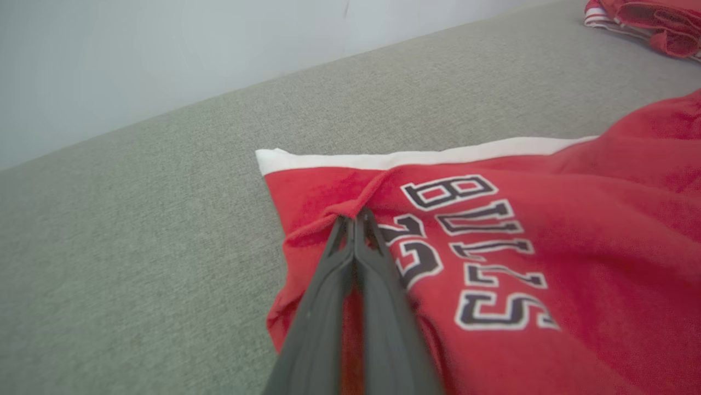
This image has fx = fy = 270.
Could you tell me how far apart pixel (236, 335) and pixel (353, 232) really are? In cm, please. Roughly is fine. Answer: 7 centimetres
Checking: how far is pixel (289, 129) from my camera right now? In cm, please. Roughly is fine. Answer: 20 centimetres
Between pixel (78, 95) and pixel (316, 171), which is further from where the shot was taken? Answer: Pixel (78, 95)
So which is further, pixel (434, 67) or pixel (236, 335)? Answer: Pixel (434, 67)
